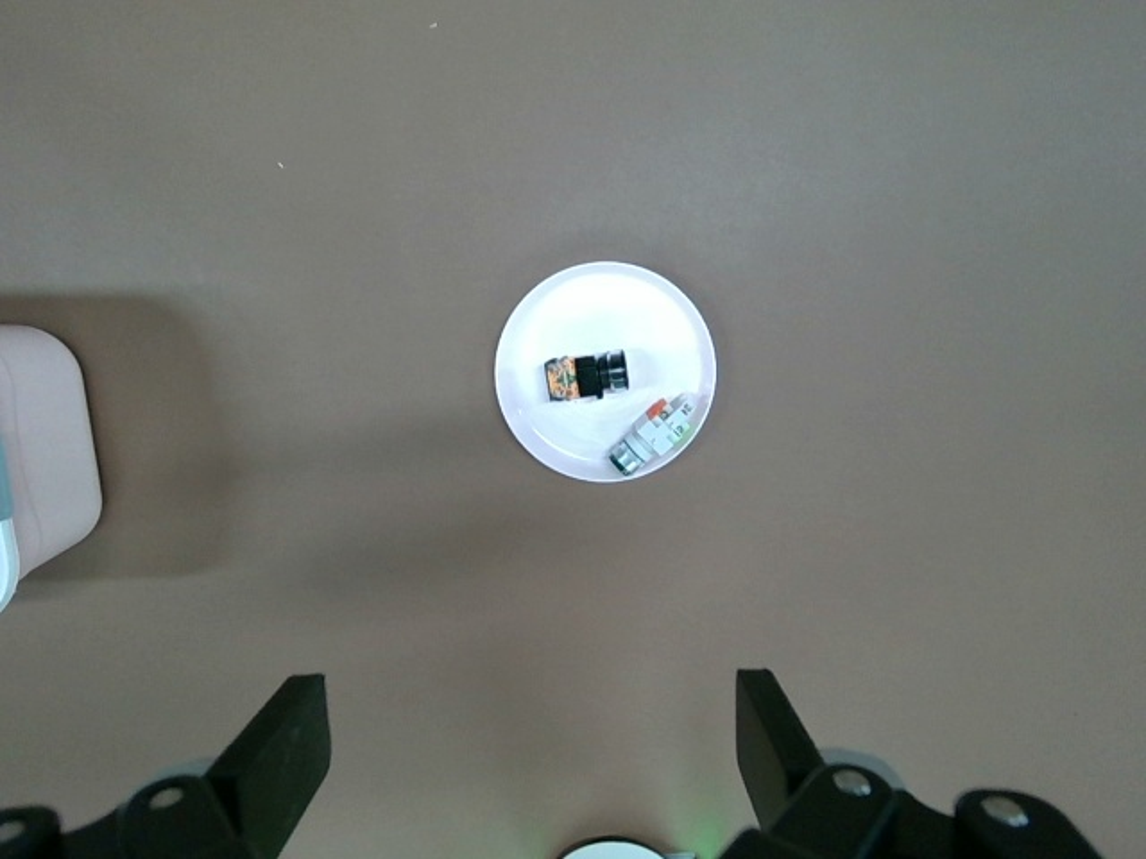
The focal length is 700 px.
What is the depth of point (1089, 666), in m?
0.640
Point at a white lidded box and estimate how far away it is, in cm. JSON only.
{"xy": [40, 448], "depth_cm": 52.8}
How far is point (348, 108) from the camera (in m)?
0.558
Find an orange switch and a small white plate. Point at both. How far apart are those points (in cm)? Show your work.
Orange switch: at (590, 374), depth: about 56.6 cm
Small white plate: at (593, 306), depth: about 58.2 cm
Gap in the image plane: about 5.9 cm
Depth gap = 58.2 - 56.6 = 1.6 cm
Distance = sqrt(gap in the image plane^2 + depth gap^2) = sqrt(5.9^2 + 1.6^2) = 6.1 cm
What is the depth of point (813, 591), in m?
0.630
